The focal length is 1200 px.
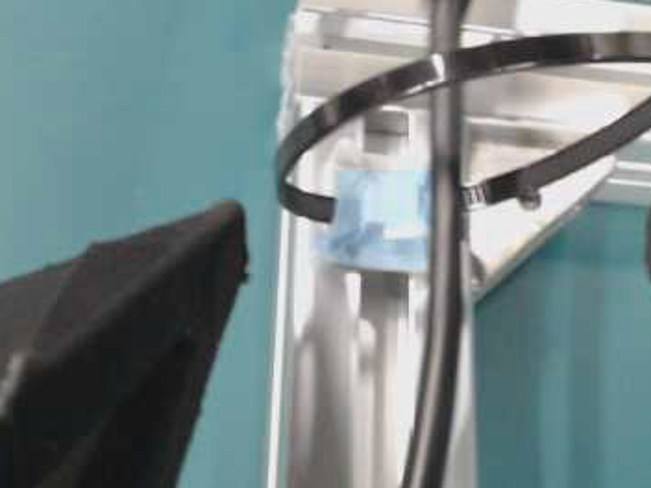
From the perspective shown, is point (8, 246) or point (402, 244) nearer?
point (402, 244)

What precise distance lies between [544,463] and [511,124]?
59 mm

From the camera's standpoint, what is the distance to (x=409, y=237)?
0.18 m

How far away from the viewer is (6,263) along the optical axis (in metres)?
0.21

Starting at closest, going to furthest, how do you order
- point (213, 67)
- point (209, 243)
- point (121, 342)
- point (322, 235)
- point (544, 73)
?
point (121, 342) → point (209, 243) → point (322, 235) → point (544, 73) → point (213, 67)

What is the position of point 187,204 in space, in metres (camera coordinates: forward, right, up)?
(0.218, -0.025, 0.007)

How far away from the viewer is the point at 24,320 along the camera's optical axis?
0.318 feet

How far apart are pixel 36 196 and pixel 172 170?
24mm

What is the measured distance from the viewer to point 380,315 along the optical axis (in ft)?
0.62

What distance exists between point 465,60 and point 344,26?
65 millimetres

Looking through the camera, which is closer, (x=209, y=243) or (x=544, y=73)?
(x=209, y=243)

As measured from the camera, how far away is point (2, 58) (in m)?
0.22

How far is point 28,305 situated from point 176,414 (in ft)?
0.11

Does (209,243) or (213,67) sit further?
(213,67)

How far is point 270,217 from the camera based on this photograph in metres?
0.22

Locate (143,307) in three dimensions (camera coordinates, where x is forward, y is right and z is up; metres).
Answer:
(0.109, -0.016, -0.006)

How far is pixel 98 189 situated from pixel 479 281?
2.77 inches

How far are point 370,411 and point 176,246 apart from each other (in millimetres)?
68

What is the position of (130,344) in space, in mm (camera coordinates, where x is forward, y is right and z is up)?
(106, -17, -9)

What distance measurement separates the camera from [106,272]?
112 mm

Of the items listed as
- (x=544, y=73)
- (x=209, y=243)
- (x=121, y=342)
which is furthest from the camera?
(x=544, y=73)

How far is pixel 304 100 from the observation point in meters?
0.20

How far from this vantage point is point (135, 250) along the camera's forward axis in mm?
121
